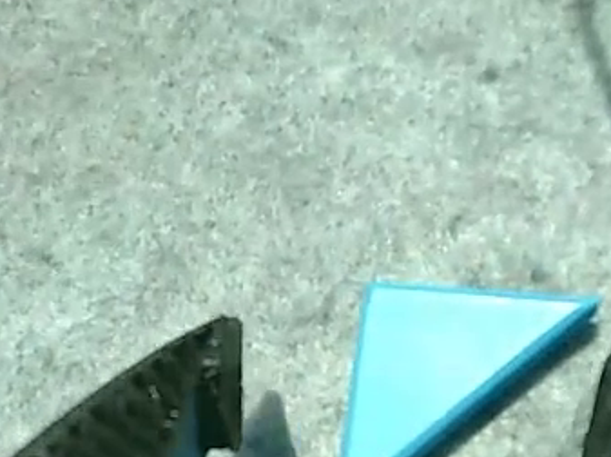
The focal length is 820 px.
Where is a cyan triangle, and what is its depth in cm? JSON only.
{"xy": [443, 350], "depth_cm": 11.5}
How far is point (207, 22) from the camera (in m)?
0.161
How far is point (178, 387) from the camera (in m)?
0.106
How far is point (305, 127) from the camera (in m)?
0.146
